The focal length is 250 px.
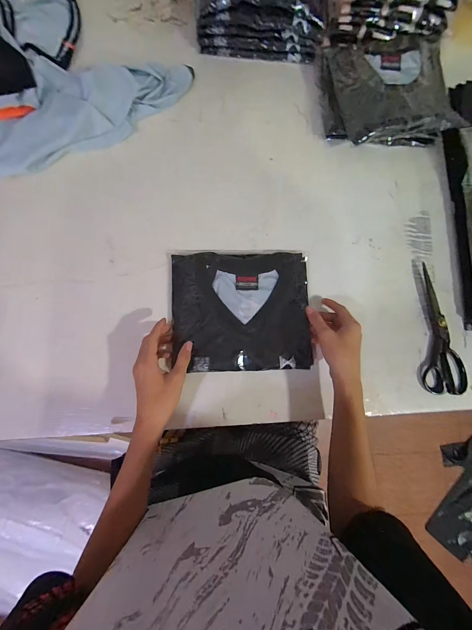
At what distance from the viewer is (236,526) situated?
28.6cm

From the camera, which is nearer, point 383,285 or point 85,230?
point 85,230

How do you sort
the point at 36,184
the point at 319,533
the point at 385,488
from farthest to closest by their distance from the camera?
the point at 385,488 > the point at 36,184 > the point at 319,533

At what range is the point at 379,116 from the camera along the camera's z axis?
0.462 m

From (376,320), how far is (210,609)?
0.461 metres

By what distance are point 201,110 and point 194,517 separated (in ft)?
2.247

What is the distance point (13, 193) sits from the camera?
1.399 feet

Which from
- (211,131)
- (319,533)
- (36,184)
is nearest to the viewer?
(319,533)

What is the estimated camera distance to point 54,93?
43.5 centimetres

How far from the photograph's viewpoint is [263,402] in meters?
0.430

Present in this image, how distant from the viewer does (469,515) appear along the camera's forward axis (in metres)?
1.231

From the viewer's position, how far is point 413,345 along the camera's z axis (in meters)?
0.473

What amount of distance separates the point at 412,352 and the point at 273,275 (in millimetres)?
300

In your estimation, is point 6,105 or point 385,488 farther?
point 385,488

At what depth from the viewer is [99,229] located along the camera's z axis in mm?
438

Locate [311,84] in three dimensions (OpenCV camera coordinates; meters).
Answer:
(0.156, -0.474, 0.516)

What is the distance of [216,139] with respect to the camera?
50.1 cm

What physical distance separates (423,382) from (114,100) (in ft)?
2.458

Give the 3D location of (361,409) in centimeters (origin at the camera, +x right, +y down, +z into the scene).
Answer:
(18.1, 13.6, 36.0)

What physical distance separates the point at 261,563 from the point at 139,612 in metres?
0.111

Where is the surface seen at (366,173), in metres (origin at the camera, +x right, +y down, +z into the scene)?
(0.260, -0.283, 0.501)

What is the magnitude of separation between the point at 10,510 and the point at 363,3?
5.720 feet

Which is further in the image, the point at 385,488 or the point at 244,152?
the point at 385,488
